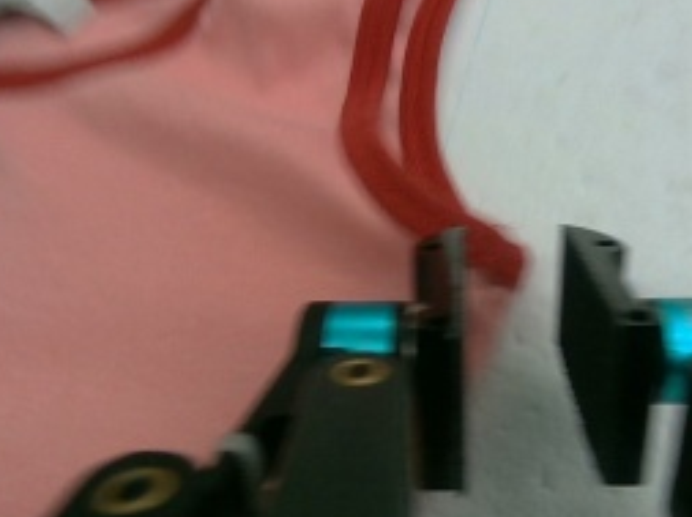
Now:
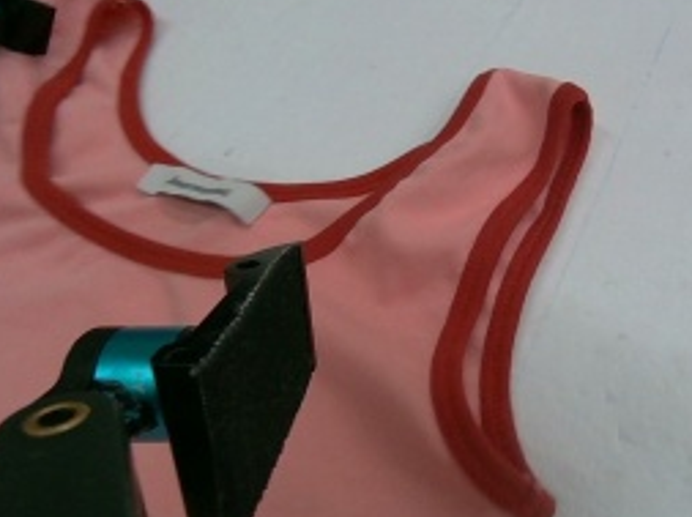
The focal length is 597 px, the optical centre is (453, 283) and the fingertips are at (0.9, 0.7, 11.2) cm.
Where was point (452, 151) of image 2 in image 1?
out of view
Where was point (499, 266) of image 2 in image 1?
[400, 25]
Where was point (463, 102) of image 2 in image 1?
out of view
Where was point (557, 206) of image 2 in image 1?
out of view
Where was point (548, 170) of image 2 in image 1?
out of view
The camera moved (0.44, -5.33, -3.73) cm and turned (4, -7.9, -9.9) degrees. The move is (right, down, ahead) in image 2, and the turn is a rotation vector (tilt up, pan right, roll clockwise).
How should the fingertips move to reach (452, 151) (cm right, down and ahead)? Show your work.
Match in image 1: out of view, so can't triangulate
Depth ≈ 22.6 cm
Right of the camera = (x - centre x) · depth / focal length = (452 - 453) · 22.6 / 597 = 0.0 cm
Down from the camera = (y - centre y) · depth / focal length = (151 - 283) · 22.6 / 597 = -5.0 cm
Offset = (right, down, depth) - fingertips = (0.0, -5.0, 22.6) - (0.9, 0.7, 11.2) = (-0.9, -5.7, 11.4) cm
Between the fingers? no
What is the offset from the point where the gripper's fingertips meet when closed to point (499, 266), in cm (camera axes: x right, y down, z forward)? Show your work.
Match in image 1: (400, 25)
Lens distortion: small
Corrected for the turn = (400, 25) rotated by (-4, 7.9, 9.9) degrees = (523, 74)
Shift in y = 74 - 266 = -192 px
Pixels from centre = 74 - 283 = -209 px
Depth = (focal length · move down - pixels from centre · move ahead) / shift = (597 · (-5.33) - (-209) · (-3.73)) / (-192) = (-3182.01 - 779.57) / (-192) = -3961.58 / (-192) = 20.6 cm
Right of the camera = (x - centre x) · depth / focal length = (499 - 453) · 20.6 / 597 = 1.6 cm
Down from the camera = (y - centre y) · depth / focal length = (266 - 283) · 20.6 / 597 = -0.6 cm
Offset = (right, down, depth) - fingertips = (1.6, -0.6, 20.6) - (0.9, 0.7, 11.2) = (0.7, -1.3, 9.4) cm
Between the fingers? no
